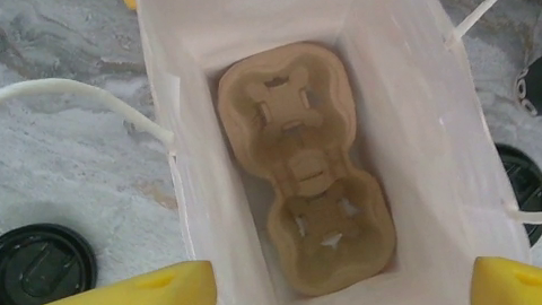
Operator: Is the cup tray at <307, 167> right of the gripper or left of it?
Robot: Left
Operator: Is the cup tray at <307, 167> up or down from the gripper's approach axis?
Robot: Down
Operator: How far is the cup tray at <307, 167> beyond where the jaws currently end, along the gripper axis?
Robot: 24.6 centimetres
